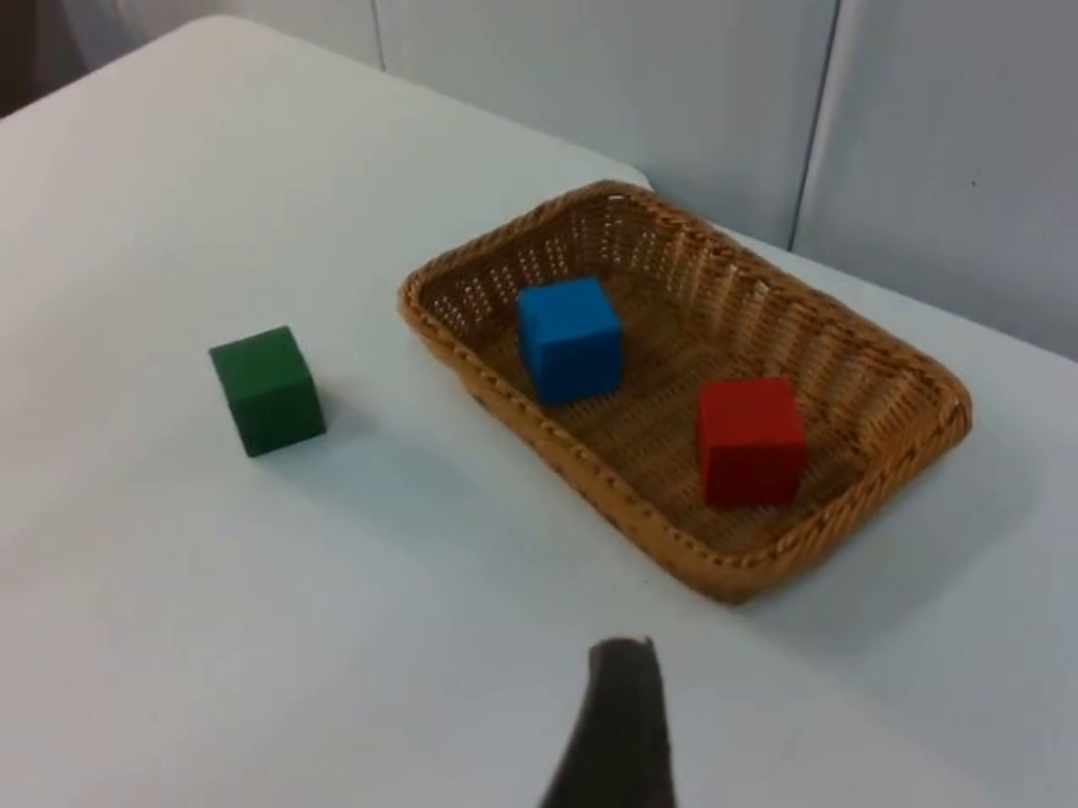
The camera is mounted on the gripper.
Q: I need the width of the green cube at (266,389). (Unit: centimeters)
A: 4.8 centimeters
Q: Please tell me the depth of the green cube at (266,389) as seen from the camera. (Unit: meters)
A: 0.575 meters
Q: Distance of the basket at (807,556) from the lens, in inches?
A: 18.6 inches
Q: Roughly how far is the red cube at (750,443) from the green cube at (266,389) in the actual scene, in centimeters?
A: 26.6 centimeters
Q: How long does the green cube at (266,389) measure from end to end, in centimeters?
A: 6.8 centimeters
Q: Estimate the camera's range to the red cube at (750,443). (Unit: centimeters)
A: 52.1 centimeters
